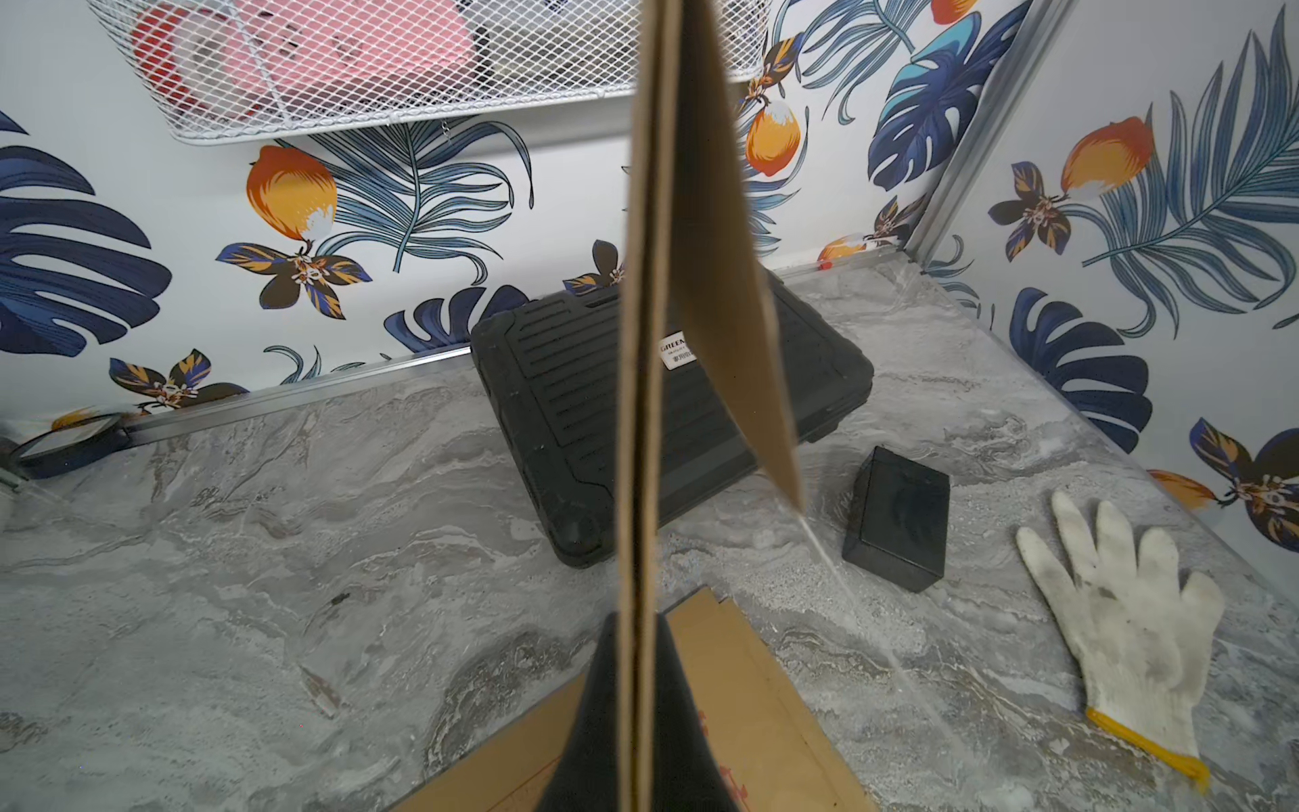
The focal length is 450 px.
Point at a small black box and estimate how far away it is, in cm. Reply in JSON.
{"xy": [895, 536], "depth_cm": 40.0}
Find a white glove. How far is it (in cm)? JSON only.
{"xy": [1134, 627], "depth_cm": 39.0}
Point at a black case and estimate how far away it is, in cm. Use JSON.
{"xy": [548, 345], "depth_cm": 47.5}
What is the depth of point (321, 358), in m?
0.541
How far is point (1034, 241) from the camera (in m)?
0.607
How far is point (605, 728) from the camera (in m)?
0.066
